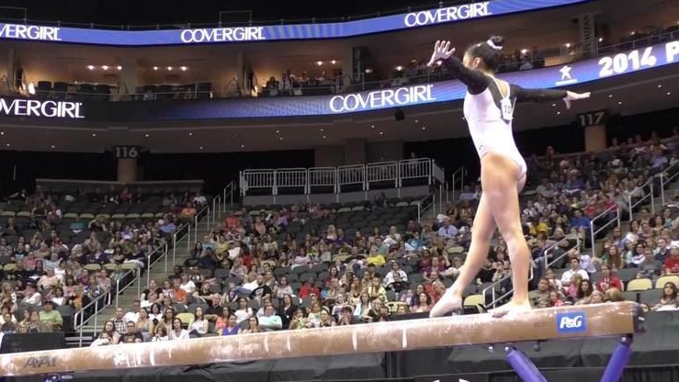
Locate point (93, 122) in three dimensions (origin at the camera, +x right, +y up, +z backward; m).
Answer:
(-6.71, 1.87, -21.71)

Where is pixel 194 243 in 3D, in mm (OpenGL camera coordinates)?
(-3642, -1325, -19969)

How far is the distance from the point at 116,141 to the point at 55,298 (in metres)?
9.64

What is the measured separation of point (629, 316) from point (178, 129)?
2006cm

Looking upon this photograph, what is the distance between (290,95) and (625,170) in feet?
29.7

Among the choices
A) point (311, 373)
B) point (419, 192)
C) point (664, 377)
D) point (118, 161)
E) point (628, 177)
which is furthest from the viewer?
point (118, 161)

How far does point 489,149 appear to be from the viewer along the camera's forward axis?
4457 mm

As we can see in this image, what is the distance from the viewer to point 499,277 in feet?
41.4

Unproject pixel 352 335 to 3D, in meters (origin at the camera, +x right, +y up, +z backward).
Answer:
(0.08, -0.88, -4.86)

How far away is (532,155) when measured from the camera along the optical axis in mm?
21279

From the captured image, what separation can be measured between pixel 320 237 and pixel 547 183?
5.23m

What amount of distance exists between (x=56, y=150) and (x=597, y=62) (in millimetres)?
16531

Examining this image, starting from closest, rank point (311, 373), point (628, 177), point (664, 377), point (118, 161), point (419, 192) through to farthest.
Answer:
1. point (664, 377)
2. point (311, 373)
3. point (628, 177)
4. point (419, 192)
5. point (118, 161)

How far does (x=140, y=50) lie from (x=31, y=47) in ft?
10.8

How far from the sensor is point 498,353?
26.6ft

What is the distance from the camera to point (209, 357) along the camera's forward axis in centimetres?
547

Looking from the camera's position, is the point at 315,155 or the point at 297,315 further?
the point at 315,155

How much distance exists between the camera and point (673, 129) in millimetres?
20778

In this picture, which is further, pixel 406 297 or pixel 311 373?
pixel 406 297

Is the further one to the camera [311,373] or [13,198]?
[13,198]

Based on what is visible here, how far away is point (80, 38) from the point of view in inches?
901

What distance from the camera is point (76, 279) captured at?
16.3 metres

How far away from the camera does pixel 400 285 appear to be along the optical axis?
13.3 meters
